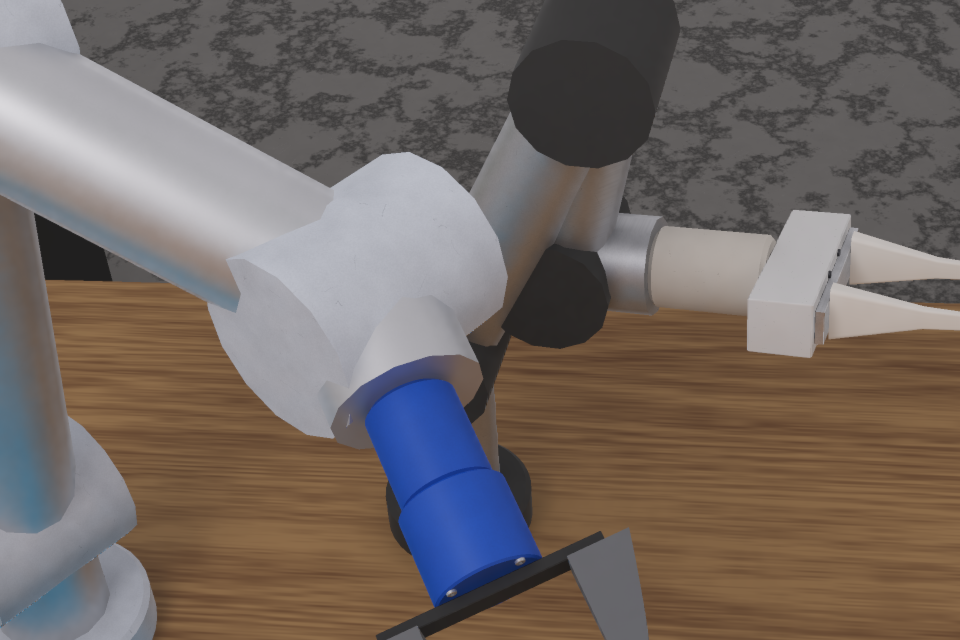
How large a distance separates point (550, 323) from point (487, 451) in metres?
0.146

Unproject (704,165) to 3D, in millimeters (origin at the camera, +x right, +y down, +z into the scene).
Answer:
(464, -320, 3162)

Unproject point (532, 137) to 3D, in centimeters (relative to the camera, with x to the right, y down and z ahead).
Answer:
(3.1, -10.8, 90.1)

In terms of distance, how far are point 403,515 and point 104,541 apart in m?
0.414

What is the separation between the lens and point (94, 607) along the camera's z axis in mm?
1095

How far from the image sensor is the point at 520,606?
1.138 meters

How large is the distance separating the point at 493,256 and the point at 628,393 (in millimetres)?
548

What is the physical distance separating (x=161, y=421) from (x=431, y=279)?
0.620m

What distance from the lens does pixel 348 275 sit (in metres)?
0.731

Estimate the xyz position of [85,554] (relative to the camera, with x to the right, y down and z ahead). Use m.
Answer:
(-0.270, 0.161, 1.047)

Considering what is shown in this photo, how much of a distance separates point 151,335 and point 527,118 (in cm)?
61.8

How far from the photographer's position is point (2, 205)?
0.804m

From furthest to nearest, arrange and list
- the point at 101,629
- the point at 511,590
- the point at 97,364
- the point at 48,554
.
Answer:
the point at 97,364, the point at 101,629, the point at 48,554, the point at 511,590

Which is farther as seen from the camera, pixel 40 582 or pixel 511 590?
pixel 40 582

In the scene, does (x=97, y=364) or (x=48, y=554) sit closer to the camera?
(x=48, y=554)

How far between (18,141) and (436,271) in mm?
210

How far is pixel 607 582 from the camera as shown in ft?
2.263

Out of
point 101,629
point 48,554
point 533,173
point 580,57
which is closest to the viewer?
point 580,57

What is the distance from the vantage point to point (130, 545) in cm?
120.5

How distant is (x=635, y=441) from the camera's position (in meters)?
1.263

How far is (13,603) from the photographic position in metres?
1.012

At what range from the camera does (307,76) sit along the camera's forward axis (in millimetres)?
3516

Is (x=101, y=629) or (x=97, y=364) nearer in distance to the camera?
(x=101, y=629)
